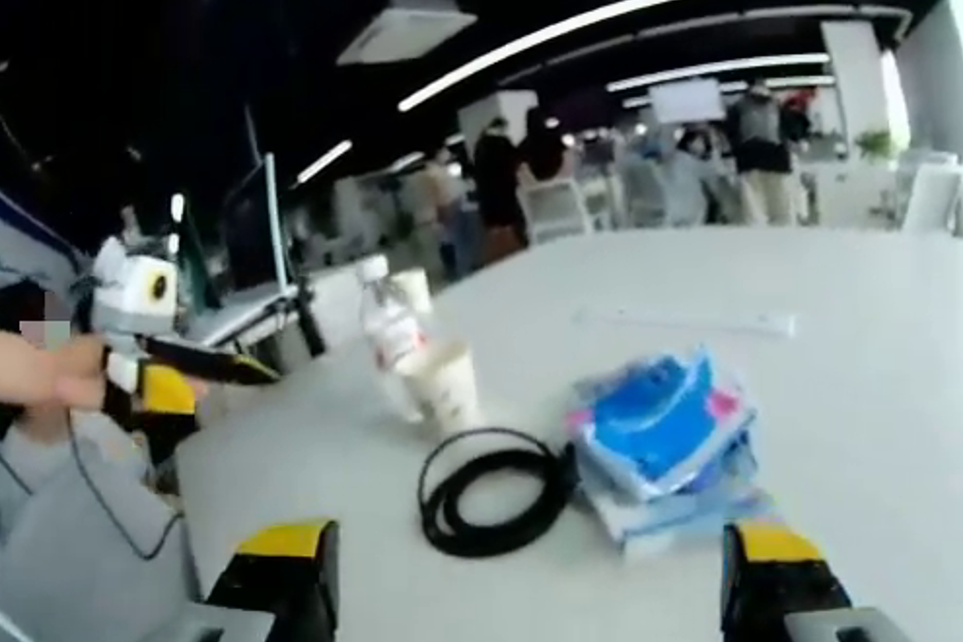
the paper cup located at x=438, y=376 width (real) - 5.8 cm
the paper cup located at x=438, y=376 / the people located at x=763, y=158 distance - 258.4 cm
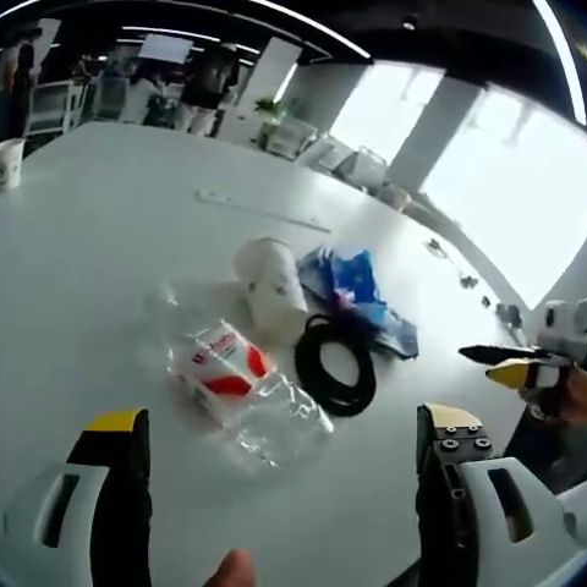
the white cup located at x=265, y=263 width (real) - 5.2 cm
